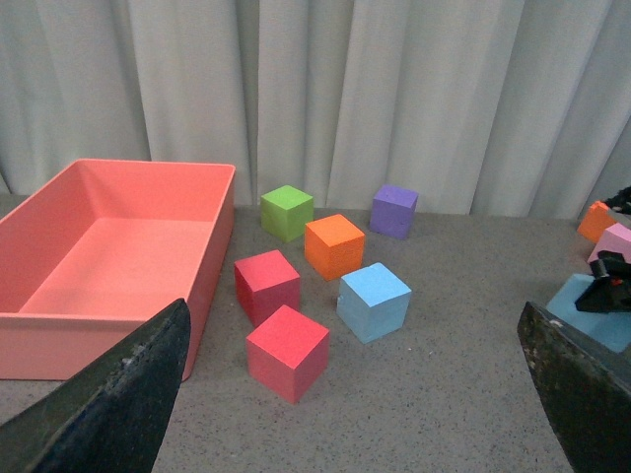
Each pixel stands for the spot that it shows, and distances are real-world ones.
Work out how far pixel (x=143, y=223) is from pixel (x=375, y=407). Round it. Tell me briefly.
47 cm
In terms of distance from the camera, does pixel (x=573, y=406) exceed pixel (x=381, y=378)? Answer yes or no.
No
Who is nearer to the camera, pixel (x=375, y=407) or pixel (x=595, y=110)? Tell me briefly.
Pixel (x=375, y=407), I think.
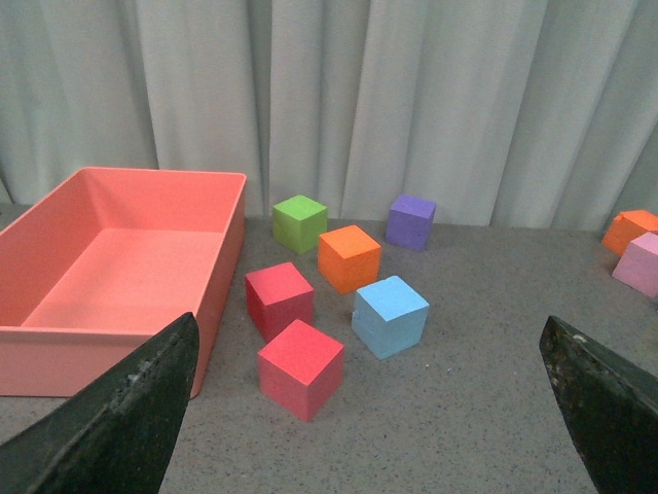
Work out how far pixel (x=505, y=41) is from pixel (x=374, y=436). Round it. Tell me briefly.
54 cm
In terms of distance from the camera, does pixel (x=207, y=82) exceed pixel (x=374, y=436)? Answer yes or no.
Yes
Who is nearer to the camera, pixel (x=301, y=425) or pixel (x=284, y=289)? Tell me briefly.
Pixel (x=301, y=425), I think.
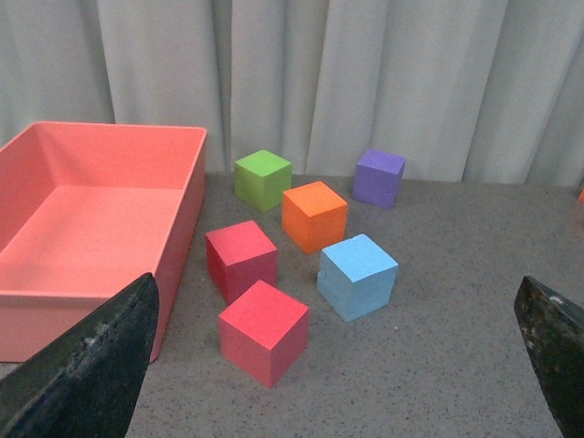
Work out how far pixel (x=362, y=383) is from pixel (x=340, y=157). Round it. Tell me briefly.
40 cm
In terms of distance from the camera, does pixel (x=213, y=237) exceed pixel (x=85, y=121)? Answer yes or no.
No
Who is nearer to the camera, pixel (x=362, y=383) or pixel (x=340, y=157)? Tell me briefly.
Pixel (x=362, y=383), I think.
